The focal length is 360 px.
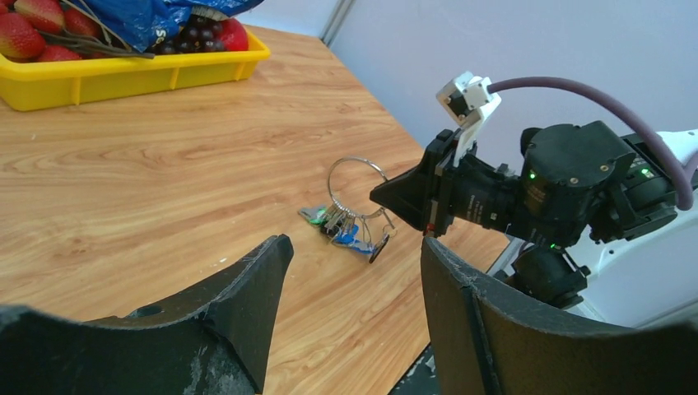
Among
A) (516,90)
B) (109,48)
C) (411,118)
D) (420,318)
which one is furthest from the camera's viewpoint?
(411,118)

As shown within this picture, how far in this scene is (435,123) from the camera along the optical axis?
0.876m

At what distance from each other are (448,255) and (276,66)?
2.274 feet

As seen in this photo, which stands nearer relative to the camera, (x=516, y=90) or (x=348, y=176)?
(x=348, y=176)

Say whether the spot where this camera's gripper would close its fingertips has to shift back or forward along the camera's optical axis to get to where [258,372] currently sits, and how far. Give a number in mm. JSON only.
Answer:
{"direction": "back", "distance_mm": 40}

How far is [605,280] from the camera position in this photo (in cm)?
73.1

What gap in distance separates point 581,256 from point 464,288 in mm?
456

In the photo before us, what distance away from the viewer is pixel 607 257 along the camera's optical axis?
45.1cm

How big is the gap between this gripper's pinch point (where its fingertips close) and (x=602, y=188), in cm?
21.4

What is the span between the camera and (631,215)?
10.99 inches

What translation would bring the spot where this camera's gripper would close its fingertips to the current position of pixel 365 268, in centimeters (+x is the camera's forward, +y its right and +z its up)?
(32.7, 1.4, -7.3)

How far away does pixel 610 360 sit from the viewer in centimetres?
4.5

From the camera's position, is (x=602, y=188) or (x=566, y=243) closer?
(x=602, y=188)

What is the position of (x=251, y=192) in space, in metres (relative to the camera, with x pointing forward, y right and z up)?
(0.455, -0.133, 0.010)

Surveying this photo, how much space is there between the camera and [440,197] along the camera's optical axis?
339 millimetres

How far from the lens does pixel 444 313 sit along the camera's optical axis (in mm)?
109

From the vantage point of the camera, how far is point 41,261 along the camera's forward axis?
11.14 inches

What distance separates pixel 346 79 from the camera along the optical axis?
86.5 centimetres

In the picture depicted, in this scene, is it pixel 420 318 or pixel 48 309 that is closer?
pixel 48 309

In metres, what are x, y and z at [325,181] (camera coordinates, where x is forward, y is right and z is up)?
(0.555, -0.046, 0.030)

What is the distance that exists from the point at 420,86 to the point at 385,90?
0.329 ft

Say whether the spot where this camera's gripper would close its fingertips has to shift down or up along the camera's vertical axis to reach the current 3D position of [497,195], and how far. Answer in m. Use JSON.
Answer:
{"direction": "up", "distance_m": 0.022}

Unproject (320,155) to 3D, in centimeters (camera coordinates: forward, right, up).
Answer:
(59.1, -5.8, 7.4)

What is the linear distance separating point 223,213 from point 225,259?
2.43 inches

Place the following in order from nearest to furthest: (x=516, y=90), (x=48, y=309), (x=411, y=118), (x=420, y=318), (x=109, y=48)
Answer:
(x=48, y=309) < (x=109, y=48) < (x=420, y=318) < (x=516, y=90) < (x=411, y=118)

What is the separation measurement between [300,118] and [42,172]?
384 millimetres

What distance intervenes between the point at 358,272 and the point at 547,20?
631mm
